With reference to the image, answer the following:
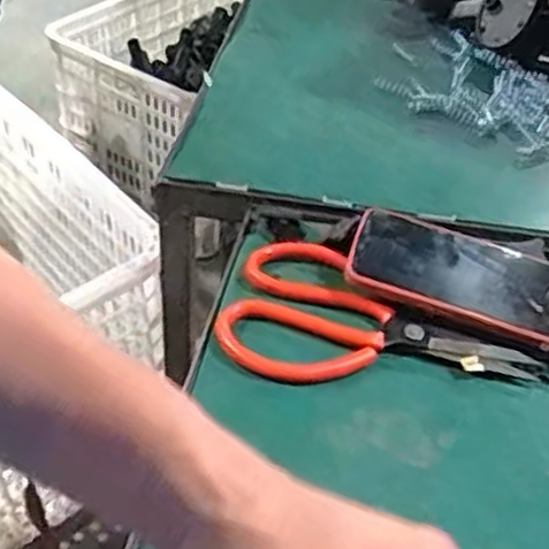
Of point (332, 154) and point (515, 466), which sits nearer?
point (515, 466)

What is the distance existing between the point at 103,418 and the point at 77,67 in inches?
52.75

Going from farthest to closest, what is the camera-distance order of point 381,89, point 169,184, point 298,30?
point 298,30 → point 381,89 → point 169,184

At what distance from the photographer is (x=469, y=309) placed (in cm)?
51.2

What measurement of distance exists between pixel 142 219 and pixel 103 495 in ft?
2.356

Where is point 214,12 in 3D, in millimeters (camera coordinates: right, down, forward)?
(-137, -596, 1838)

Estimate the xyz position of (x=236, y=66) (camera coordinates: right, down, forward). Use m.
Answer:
(-0.035, -0.193, 0.753)

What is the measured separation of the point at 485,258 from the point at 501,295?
33 millimetres

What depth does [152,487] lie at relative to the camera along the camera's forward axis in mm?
277

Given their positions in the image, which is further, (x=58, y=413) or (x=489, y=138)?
(x=489, y=138)

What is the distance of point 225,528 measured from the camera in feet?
0.839

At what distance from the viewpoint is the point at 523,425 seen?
47.0 cm

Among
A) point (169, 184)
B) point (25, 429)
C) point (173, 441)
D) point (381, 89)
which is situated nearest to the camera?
point (173, 441)

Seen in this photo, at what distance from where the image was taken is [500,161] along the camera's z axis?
2.220 feet

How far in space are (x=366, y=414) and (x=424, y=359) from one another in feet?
0.179

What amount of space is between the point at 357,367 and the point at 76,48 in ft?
3.907

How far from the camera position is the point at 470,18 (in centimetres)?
82.9

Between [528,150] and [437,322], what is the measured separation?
25.3 centimetres

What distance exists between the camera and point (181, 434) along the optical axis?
0.280 meters

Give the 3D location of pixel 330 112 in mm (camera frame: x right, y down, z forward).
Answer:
(50, -144, 721)

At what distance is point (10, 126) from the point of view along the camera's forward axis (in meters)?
1.217

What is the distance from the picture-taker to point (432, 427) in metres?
0.472

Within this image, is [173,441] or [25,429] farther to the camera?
[25,429]
